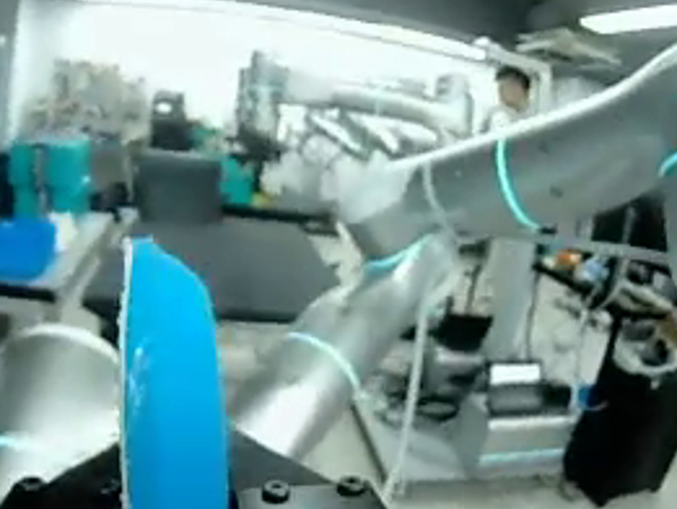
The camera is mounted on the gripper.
> Who is nearer to the camera, the point at x=130, y=68 or the point at x=162, y=214?
the point at x=162, y=214
> What is the depth value of the point at x=58, y=255?
1.47 metres
> how far away is the point at x=164, y=227 from the camera in this shot
1.99 metres
> Estimate the distance from the camera to the point at x=460, y=333.
2.47 metres
> What depth does the camera see the point at x=341, y=24 at?
6.04 metres
> Let me know the depth of the point at x=517, y=3.
6.05 metres
